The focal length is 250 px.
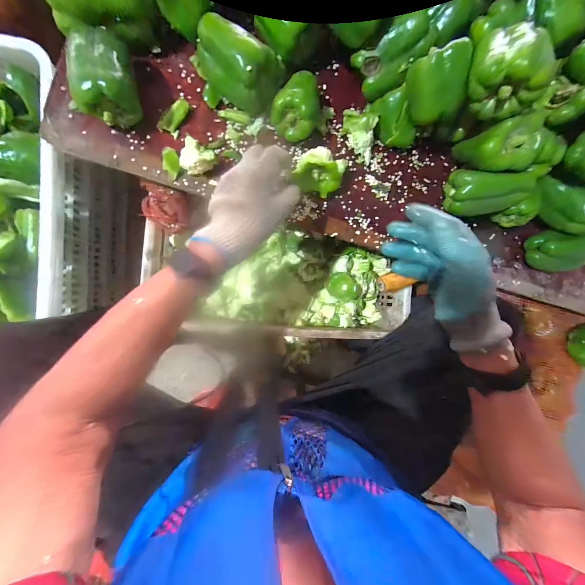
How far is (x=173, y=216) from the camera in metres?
0.426

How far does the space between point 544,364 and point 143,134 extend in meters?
0.895

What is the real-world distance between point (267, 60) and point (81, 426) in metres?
0.454

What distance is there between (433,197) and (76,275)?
699 mm

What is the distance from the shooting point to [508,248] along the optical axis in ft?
1.608

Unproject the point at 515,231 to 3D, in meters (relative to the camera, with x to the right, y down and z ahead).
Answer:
(0.411, -0.112, 0.467)

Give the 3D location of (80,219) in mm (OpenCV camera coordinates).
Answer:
(-437, -151, 523)

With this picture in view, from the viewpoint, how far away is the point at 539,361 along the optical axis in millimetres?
570

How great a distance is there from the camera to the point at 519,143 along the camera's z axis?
1.138 ft

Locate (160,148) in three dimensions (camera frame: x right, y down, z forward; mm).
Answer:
(-193, -211, 372)

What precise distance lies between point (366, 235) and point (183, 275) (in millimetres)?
304

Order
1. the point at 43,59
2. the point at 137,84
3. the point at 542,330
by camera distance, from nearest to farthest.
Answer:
the point at 137,84 < the point at 43,59 < the point at 542,330

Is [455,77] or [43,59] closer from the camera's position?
[455,77]

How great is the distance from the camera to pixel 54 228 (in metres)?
0.429

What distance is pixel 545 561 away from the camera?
20.7 cm

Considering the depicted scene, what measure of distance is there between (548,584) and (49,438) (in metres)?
0.389

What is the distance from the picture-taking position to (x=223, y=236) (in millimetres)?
266

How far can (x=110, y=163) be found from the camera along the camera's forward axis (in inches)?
14.03

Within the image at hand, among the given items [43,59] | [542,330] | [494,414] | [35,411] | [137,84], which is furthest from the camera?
[542,330]

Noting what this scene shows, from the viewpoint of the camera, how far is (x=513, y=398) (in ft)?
0.906

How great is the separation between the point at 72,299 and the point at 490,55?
74.4cm

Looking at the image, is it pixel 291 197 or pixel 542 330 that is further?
pixel 542 330

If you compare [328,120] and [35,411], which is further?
[328,120]
